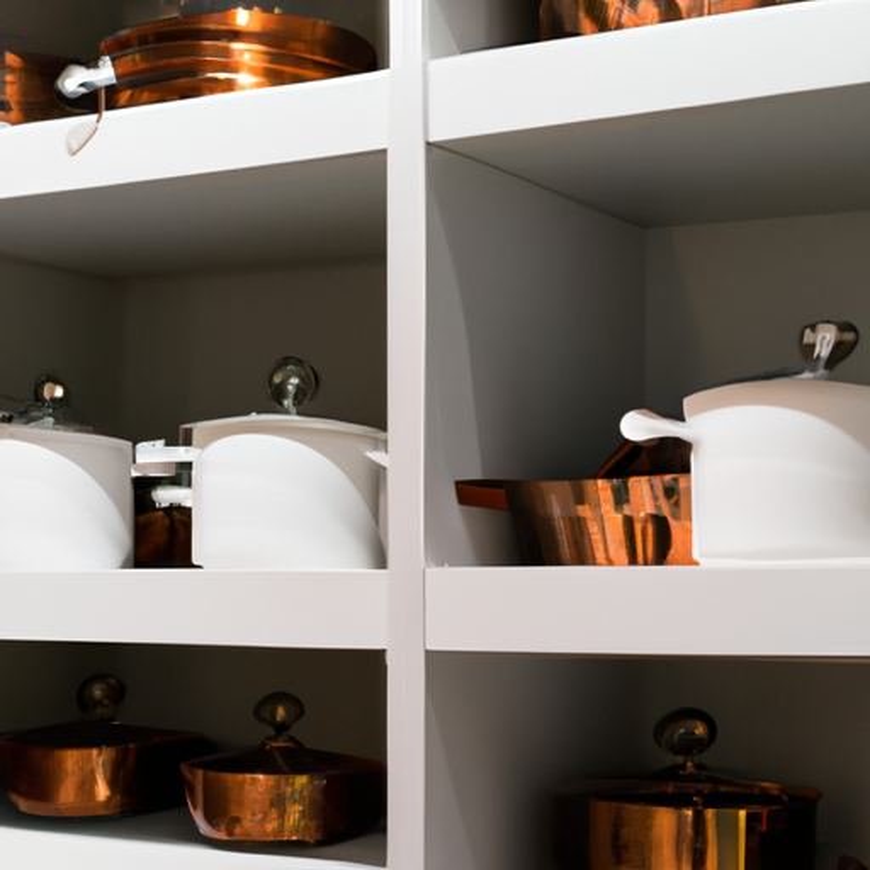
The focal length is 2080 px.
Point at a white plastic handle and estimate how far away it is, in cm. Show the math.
Location: (653, 427)
Edges: (619, 423), (694, 432)
Size in pixels = √((694 - 619)² + (432 - 423)²) = 76 px
Real size ≈ 6.4 cm
Distance = focal length × real size / size in pixels = 2080 × 6.4 / 76 = 175.2 cm
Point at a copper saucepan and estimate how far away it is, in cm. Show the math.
Location: (218, 58)
Edges: (58, 79), (367, 45)
Size in pixels = √((367 - 58)² + (79 - 45)²) = 311 px
Real size ≈ 29.9 cm
Distance = focal length × real size / size in pixels = 2080 × 29.9 / 311 = 200.0 cm
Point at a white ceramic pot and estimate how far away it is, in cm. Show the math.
Location: (288, 493)
Edges: (194, 485), (383, 500)
Size in pixels = √((383 - 194)² + (500 - 485)²) = 190 px
Real size ≈ 17.5 cm
Distance = focal length × real size / size in pixels = 2080 × 17.5 / 190 = 191.6 cm
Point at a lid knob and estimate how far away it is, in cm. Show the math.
Location: (685, 733)
Edges: (653, 734), (716, 733)
Size in pixels = √((716 - 653)² + (734 - 733)²) = 63 px
Real size ≈ 6.0 cm
Distance = focal length × real size / size in pixels = 2080 × 6.0 / 63 = 198.1 cm
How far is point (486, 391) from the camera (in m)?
1.887
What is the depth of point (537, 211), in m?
1.966
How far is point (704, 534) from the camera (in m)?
1.750
